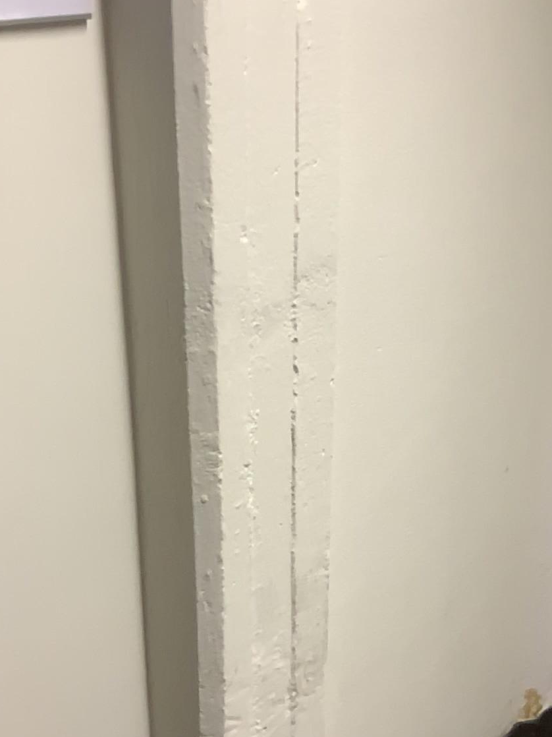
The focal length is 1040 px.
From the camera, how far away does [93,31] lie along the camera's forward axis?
3.43ft

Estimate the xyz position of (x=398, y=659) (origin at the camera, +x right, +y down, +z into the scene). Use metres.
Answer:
(0.20, 0.48, 1.70)

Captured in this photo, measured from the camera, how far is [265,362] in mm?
1199

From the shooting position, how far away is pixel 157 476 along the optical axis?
1.22 m

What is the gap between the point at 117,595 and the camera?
1286mm

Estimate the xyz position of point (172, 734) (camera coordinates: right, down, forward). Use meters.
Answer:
(-0.14, 0.48, 1.35)

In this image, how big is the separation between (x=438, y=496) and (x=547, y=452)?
16.2 inches

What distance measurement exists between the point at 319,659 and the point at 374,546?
0.59ft

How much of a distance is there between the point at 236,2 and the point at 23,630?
2.34ft

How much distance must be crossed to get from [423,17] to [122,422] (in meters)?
0.62

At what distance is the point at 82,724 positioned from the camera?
1291 millimetres

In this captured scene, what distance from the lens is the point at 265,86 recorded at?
3.55 feet

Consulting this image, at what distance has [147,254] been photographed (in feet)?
3.70

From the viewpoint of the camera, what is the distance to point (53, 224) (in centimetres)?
106

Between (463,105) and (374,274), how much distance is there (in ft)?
0.94

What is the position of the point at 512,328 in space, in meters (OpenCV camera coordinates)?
(0.40, -0.07, 1.76)

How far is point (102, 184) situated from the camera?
1100 millimetres
